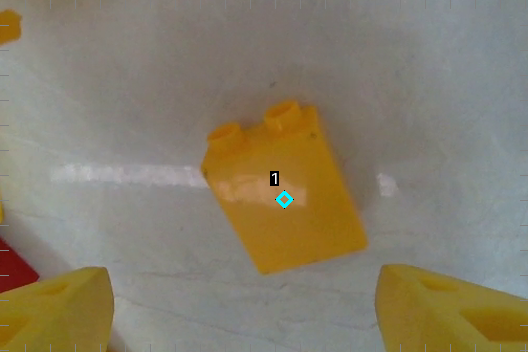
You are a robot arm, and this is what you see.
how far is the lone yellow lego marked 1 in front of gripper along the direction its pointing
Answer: 0.7 inches along the approach axis.
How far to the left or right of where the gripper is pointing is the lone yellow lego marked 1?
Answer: 0.4 inches to the right or so.
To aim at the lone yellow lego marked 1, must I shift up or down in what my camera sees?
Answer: Up from the camera's view.
